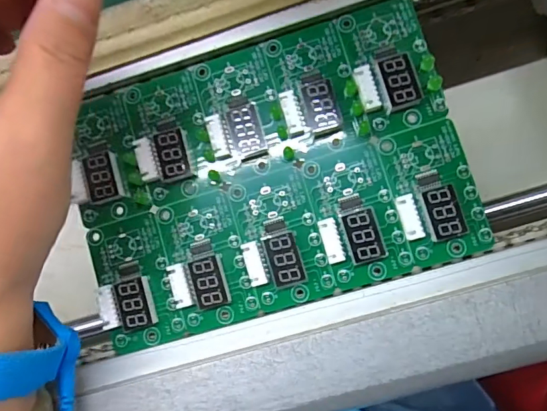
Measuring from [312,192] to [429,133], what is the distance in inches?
2.37

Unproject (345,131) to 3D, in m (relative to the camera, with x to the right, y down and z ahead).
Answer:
(0.034, -0.035, 0.212)

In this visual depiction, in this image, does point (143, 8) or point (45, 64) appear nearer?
point (45, 64)

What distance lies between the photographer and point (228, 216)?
213 millimetres

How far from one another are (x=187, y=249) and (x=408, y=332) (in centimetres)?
10.6

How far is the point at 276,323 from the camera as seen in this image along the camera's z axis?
0.656ft

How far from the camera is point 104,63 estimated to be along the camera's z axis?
211mm

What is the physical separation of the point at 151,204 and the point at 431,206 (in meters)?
0.131

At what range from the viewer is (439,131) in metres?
0.208

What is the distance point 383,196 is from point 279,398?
10.1 cm

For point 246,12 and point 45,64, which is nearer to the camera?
point 45,64

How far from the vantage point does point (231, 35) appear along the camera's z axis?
0.215 m

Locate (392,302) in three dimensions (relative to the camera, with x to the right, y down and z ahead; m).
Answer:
(0.052, 0.043, 0.196)

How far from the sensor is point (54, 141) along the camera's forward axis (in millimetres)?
139

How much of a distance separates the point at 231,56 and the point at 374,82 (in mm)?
70

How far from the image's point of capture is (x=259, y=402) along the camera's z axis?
7.50 inches

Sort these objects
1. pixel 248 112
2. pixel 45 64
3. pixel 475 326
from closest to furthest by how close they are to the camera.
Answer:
pixel 45 64
pixel 475 326
pixel 248 112

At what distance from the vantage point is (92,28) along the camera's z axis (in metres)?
0.143

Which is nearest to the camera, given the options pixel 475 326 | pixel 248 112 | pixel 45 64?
pixel 45 64

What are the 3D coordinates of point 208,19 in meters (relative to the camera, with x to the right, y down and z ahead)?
(-0.030, -0.086, 0.209)

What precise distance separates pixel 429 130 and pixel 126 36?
0.487 ft

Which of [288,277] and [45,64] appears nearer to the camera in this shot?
[45,64]

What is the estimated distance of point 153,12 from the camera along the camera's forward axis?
20.9 cm
